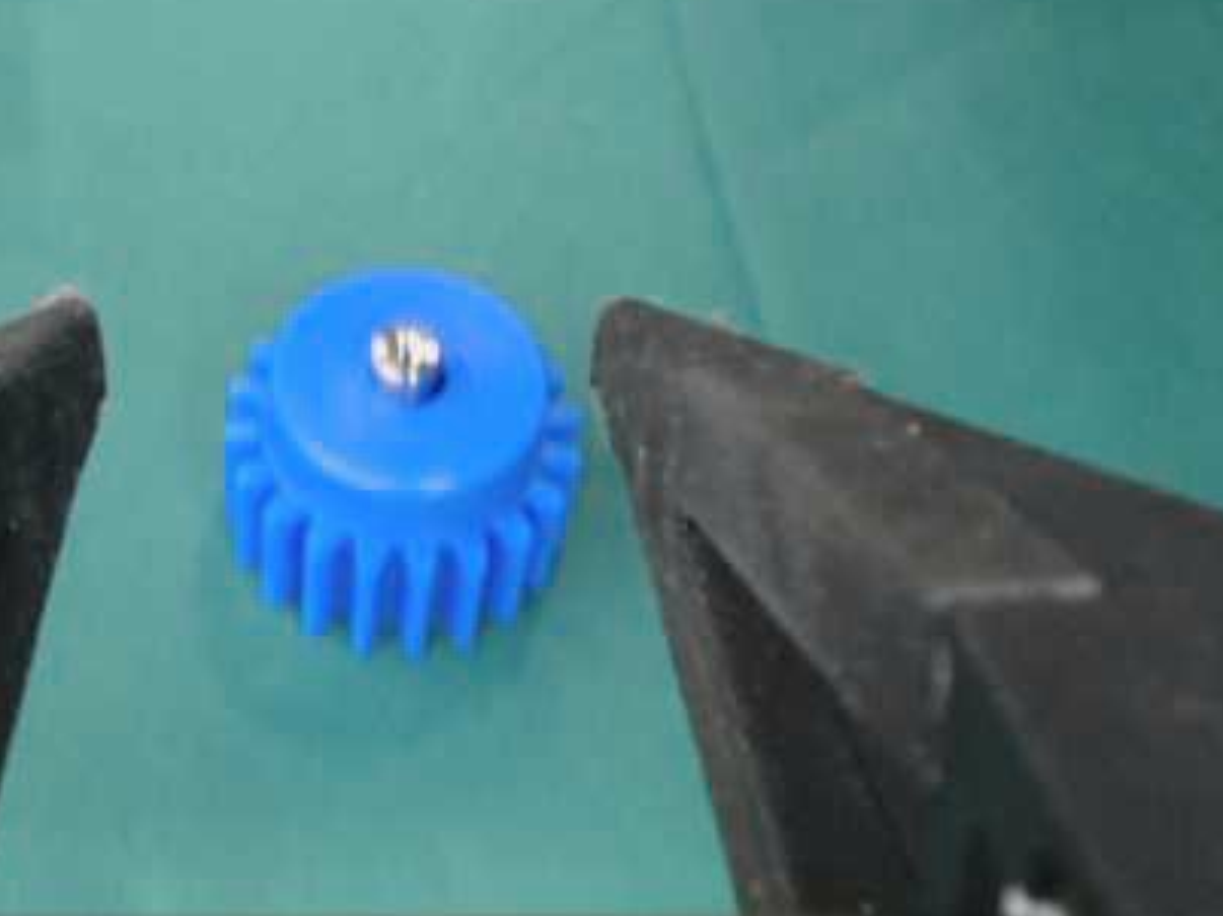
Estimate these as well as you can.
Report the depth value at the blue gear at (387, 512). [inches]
I'd estimate 13 in.
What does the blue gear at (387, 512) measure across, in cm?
I'd say 6 cm.
